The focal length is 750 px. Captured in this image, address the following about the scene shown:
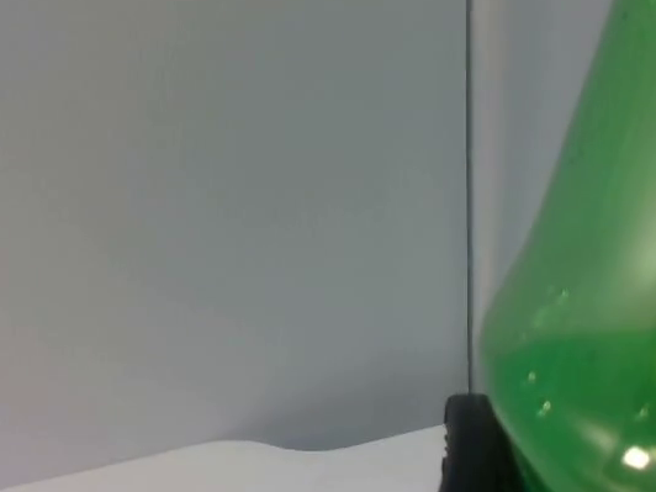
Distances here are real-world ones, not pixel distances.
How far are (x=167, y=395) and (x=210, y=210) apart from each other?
8.7 cm

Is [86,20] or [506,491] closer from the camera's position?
[506,491]

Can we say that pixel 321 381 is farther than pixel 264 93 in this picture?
Yes

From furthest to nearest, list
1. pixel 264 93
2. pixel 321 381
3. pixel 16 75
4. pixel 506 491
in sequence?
1. pixel 321 381
2. pixel 264 93
3. pixel 16 75
4. pixel 506 491

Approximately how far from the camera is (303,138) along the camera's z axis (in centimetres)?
31.3

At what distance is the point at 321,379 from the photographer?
0.358 m

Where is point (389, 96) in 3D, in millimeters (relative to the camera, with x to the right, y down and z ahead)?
(26, -63, 318)

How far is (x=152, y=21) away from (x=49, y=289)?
112 mm

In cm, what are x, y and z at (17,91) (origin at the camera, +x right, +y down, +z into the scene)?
(-11.0, -5.5, 27.4)

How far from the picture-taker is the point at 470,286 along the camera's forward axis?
36.8 cm

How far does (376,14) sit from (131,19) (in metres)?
0.095

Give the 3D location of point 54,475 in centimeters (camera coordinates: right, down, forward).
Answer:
(-11.8, 10.0, 33.5)

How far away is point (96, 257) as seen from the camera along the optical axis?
11.97 inches

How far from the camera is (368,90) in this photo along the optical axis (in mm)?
314

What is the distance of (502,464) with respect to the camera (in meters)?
0.090

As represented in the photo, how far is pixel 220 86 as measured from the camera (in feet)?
0.968

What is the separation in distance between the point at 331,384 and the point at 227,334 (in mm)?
59

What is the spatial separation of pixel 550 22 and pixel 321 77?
0.106 metres

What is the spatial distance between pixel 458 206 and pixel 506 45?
0.074 m

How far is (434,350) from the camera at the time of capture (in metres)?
0.372

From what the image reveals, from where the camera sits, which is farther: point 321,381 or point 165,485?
point 321,381

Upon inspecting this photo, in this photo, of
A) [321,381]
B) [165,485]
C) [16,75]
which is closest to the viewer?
[16,75]

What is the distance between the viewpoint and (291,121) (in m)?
0.308
